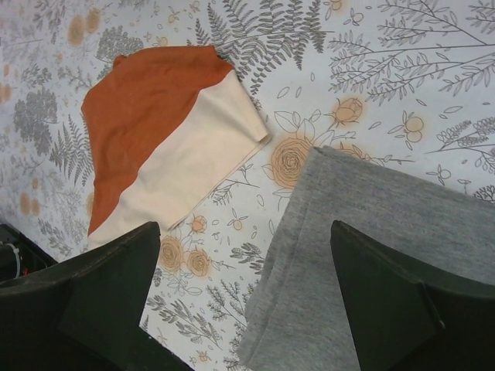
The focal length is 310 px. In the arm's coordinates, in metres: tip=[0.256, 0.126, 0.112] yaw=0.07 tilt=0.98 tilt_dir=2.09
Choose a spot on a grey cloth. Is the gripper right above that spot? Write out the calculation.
Grey cloth: pixel (298, 330)
Where the gripper would land: (287, 217)
Gap right in the picture ≈ -0.002 m
Gap up in the picture ≈ -0.080 m
Picture right, in the arm's axes = (cos(yaw), sin(yaw)) = (cos(0.07), sin(0.07)) = (0.998, 0.070)
Picture up, in the arm's axes = (-sin(yaw), cos(yaw)) = (-0.070, 0.998)
Move = gap right * picture right + gap up * picture up = -0.002 * (0.998, 0.070) + (-0.080) * (-0.070, 0.998) = (0.004, -0.080) m
Target = tip + move = (0.256, 0.126) + (0.004, -0.080) = (0.260, 0.046) m
Length of the move = sqrt(0.004^2 + (-0.080)^2) = 0.080 m
Lined up (within 0.02 m)? 0.080 >= 0.02, so no
